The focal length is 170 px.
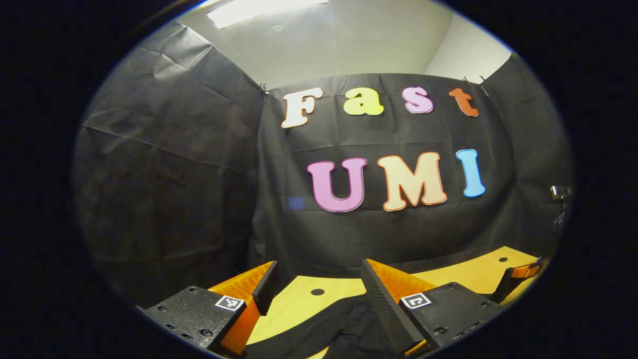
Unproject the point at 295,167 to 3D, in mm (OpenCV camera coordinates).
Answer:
(-133, -80, 936)

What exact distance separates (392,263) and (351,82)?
1233 millimetres

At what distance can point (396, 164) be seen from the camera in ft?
2.443

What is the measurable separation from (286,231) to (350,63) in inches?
88.18

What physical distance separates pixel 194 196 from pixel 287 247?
0.600m

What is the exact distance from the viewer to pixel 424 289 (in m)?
0.069

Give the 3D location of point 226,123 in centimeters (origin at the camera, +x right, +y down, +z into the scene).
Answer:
(-46.2, -31.8, 69.5)

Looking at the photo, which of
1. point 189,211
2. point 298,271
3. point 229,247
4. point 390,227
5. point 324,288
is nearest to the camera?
point 189,211

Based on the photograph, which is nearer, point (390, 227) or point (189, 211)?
point (189, 211)

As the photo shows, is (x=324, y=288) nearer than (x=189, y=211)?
No

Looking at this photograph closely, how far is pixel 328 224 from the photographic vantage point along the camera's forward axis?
0.808 meters

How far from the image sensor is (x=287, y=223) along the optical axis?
88.9 cm

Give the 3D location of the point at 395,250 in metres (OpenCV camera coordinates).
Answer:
(0.371, 0.388, 0.680)

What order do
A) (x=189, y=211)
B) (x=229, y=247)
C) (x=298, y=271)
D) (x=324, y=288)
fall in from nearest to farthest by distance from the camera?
(x=189, y=211), (x=324, y=288), (x=229, y=247), (x=298, y=271)

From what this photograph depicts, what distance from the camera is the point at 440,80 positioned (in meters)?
0.709

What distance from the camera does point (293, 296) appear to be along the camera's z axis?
0.452 metres

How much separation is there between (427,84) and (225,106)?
3.987 feet

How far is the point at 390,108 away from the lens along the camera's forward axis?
80.7 cm

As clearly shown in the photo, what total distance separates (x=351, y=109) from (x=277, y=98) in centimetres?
56.0

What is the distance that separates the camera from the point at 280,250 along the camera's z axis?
2.865 ft

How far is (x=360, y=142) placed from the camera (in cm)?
83.1

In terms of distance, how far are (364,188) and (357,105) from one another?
1.825 ft

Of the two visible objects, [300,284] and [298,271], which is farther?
[298,271]
